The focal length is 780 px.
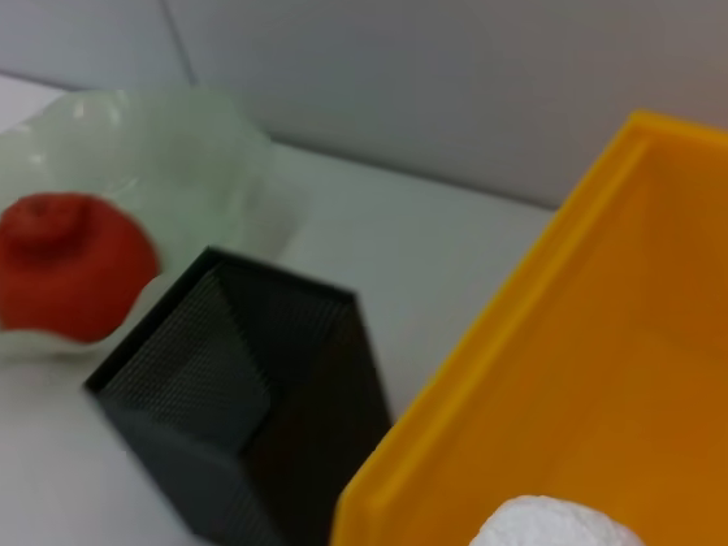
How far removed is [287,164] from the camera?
525 mm

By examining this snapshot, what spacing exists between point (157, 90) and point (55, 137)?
7.6cm

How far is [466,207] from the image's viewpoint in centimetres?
46.2

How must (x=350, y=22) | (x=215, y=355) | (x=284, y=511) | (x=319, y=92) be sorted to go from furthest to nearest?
(x=319, y=92) → (x=350, y=22) → (x=215, y=355) → (x=284, y=511)

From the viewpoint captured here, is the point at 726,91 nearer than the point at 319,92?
Yes

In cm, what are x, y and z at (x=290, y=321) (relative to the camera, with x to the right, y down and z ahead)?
(-2.9, 1.9, 30.9)

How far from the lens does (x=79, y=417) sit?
410mm

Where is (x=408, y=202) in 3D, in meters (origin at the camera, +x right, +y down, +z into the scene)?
(0.027, -0.043, 0.475)

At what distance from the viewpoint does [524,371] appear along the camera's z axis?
0.902ft

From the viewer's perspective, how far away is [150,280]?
442mm

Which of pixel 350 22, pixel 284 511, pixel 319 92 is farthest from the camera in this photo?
pixel 319 92

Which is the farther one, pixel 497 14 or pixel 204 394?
pixel 497 14

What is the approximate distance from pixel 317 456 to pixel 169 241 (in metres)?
0.241

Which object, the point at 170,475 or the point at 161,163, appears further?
the point at 161,163

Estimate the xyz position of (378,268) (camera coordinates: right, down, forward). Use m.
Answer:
(0.008, -0.003, 0.441)

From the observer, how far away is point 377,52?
0.443 metres

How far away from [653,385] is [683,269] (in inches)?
2.13

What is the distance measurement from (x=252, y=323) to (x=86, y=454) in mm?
133

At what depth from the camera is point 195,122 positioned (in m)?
0.496

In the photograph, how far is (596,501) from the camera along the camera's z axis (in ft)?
1.068

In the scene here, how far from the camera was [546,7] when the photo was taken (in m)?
0.367

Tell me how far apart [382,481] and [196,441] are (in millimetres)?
71

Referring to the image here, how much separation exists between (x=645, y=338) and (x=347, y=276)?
0.529 feet
